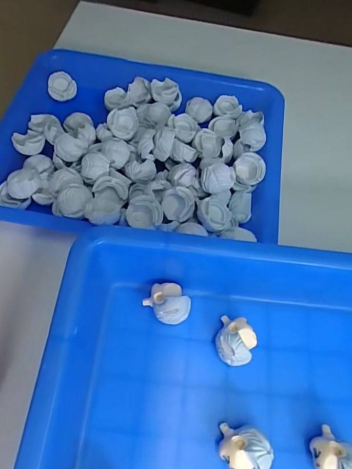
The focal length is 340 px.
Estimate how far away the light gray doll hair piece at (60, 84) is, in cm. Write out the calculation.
Opposite edges: (61, 71), (61, 102)
Actual size ≈ 2.7 cm
Size in the image = 102 - 71 = 31 px
Distance = focal length * actual size / size in the image = 340 * 2.7 / 31 = 29.6 cm
